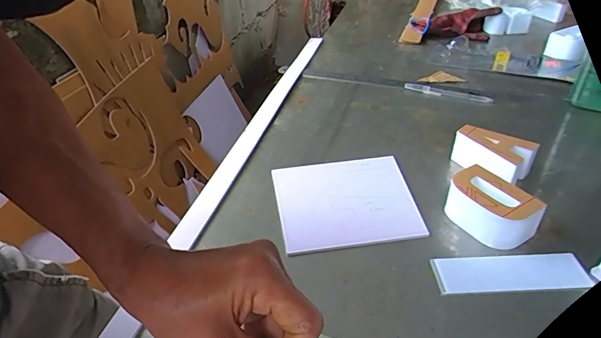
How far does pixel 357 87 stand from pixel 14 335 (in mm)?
562

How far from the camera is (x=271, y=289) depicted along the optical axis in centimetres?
23.6

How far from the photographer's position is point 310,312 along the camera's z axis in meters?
0.238

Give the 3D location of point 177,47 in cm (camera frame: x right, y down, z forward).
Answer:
(-43.9, -43.5, 147.6)

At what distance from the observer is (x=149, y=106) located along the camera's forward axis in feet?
4.368

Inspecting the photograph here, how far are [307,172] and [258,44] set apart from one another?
190.2 centimetres

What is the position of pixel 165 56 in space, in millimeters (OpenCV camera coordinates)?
(-460, -380, 1404)

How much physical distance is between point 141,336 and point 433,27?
2.684 ft

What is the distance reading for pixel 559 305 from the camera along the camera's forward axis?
0.360m

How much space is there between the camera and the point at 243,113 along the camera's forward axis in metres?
1.886

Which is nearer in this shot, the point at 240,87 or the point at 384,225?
the point at 384,225

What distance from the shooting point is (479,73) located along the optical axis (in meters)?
0.750

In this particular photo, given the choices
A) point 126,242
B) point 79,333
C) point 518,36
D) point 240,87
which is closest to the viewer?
point 126,242

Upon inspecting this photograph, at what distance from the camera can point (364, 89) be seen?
2.283 feet

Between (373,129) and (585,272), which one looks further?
(373,129)

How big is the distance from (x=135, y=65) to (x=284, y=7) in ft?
4.460

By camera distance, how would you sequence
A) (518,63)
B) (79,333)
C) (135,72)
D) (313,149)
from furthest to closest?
1. (135,72)
2. (518,63)
3. (313,149)
4. (79,333)

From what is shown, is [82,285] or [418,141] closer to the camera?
[82,285]

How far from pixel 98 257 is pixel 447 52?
2.366 feet

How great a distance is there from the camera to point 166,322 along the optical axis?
0.242 metres

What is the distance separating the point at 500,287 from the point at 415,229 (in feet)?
0.311

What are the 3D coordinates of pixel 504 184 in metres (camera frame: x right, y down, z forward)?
(0.210, 0.016, 0.426)

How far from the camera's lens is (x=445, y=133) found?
58.4 cm
